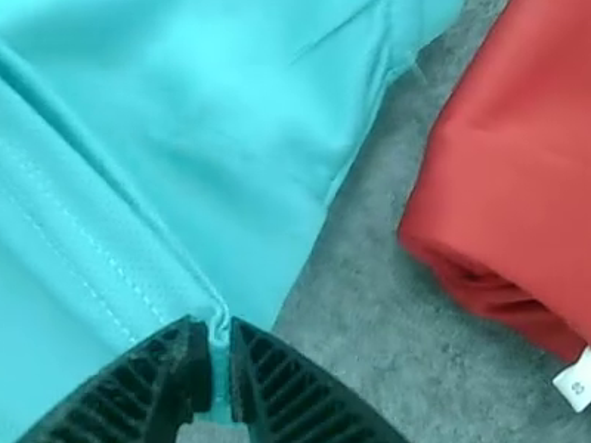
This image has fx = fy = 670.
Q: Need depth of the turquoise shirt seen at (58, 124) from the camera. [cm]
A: 18.1
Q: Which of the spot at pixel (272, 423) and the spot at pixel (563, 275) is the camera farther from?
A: spot at pixel (563, 275)
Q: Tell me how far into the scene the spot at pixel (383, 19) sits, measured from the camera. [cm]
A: 19.7
